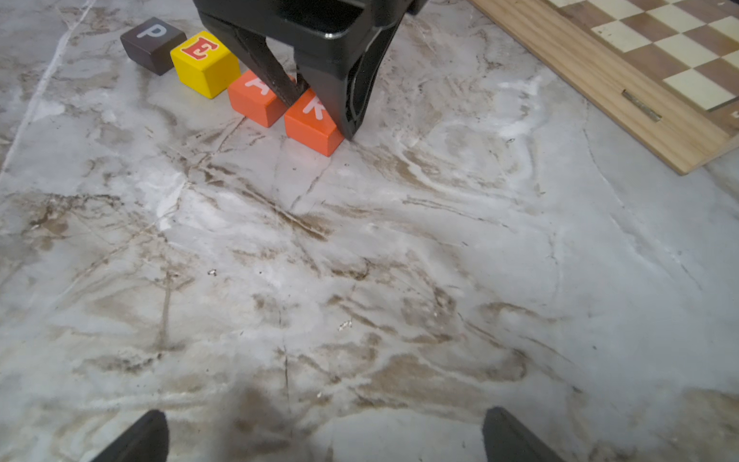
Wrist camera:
The camera is separated from the surface at (329, 22) by 0.107 m.
The segment joining the surface at (329, 22) and the surface at (476, 6) has a length of 0.236 m.
Along the camera's viewing axis, the surface at (411, 211) is 0.174 m out.
The real-world distance between the surface at (106, 296) and the surface at (251, 397) is approximately 0.078 m.
Looking at the surface at (251, 397) and the surface at (476, 6), what sits nearer the lens is the surface at (251, 397).
The depth at the surface at (334, 8) is 0.107 m.
Seen from the camera, the surface at (106, 296) lies at a depth of 0.127 m.
In this image, the depth of the surface at (165, 30) is roughly 0.202 m.
